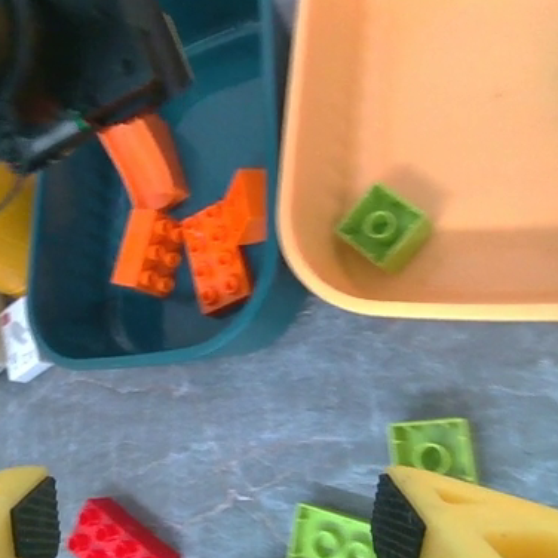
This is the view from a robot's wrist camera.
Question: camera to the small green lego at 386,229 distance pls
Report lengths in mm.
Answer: roughly 282 millimeters

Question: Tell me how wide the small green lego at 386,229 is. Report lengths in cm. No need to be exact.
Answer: roughly 4 centimeters

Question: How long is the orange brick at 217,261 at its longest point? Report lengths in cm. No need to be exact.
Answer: roughly 6 centimeters

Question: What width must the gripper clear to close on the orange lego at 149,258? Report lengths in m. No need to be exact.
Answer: roughly 0.04 meters

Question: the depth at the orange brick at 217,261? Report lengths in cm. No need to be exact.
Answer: roughly 34 centimeters

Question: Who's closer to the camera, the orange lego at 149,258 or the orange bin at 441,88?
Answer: the orange bin

